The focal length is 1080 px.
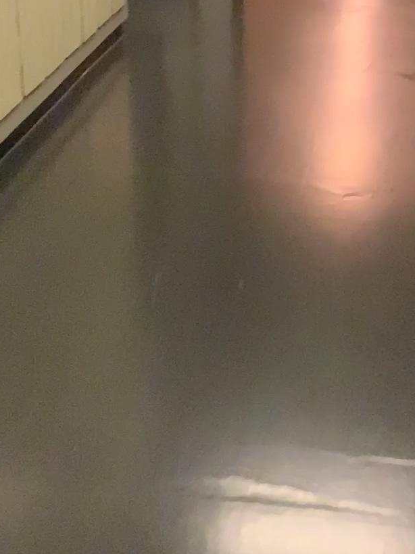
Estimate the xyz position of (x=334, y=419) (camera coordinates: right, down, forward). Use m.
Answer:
(0.28, 0.32, 2.51)

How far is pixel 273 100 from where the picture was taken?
4.70m

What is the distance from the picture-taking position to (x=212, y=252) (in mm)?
3295

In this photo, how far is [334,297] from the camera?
3031mm

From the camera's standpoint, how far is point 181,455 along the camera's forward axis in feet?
7.84

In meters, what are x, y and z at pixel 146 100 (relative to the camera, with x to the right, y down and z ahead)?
(-0.27, -0.78, 4.75)

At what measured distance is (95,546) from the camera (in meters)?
2.12

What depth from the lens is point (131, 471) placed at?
2.34 metres

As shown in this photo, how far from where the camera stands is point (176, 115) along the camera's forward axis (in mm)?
4531

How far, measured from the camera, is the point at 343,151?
4095 millimetres

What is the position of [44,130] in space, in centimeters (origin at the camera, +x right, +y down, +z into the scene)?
(-66, -59, 434)

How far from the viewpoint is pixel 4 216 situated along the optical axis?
3.53 metres
